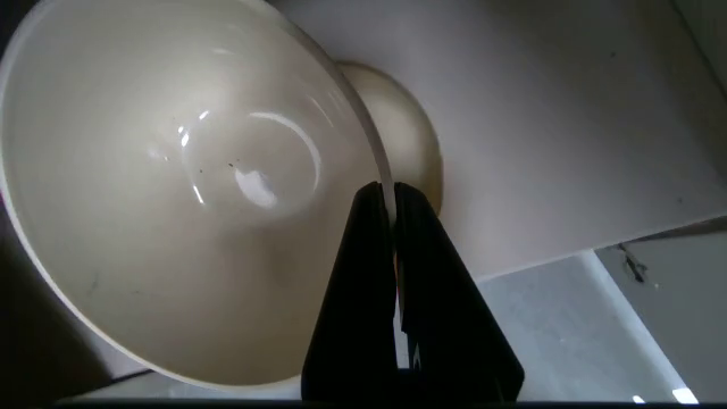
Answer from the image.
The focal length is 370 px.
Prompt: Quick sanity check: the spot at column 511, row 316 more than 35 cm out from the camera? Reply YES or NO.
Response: YES

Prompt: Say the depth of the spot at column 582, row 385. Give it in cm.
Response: ~52.5 cm

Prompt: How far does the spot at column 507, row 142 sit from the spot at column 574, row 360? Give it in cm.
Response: ~48.5 cm

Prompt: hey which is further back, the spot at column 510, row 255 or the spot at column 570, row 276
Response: the spot at column 570, row 276

